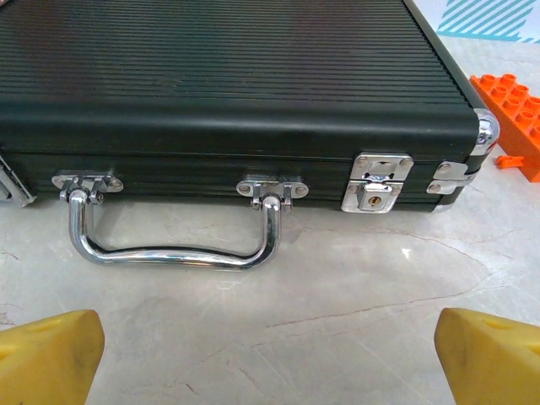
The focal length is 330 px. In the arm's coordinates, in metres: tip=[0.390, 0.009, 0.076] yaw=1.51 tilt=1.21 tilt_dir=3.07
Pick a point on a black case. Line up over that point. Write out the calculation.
Black case: at (186, 97)
Going straight down, the gripper lands at: (262, 385)
Gap right in the image ≈ -0.037 m
Gap up in the image ≈ 0.103 m
Image right, in the arm's axes = (cos(yaw), sin(yaw)) = (cos(1.51), sin(1.51)) = (0.061, 0.998)
Image up, in the arm's axes = (-sin(yaw), cos(yaw)) = (-0.998, 0.061)
Move = gap right × image right + gap up × image up = -0.037 × (0.061, 0.998) + 0.103 × (-0.998, 0.061) = (-0.105, -0.031) m
Target = tip + move = (0.390, 0.009) + (-0.105, -0.031) = (0.285, -0.022) m
Length of the move = √((-0.105)² + (-0.031)²) = 0.109 m
Lined up before the move (within 0.02 m)? 0.109 ≥ 0.02, so no
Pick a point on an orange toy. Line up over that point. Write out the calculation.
Orange toy: at (516, 110)
Going straight down, the gripper lands at: (262, 385)
Gap right in the image ≈ 0.179 m
Gap up in the image ≈ 0.168 m
Image right, in the arm's axes = (cos(yaw), sin(yaw)) = (cos(1.51), sin(1.51)) = (0.061, 0.998)
Image up, in the arm's axes = (-sin(yaw), cos(yaw)) = (-0.998, 0.061)
Move = gap right × image right + gap up × image up = 0.179 × (0.061, 0.998) + 0.168 × (-0.998, 0.061) = (-0.157, 0.189) m
Target = tip + move = (0.390, 0.009) + (-0.157, 0.189) = (0.233, 0.198) m
Length of the move = √((-0.157)² + 0.189²) = 0.246 m
Lined up before the move (within 0.02 m)? 0.246 ≥ 0.02, so no
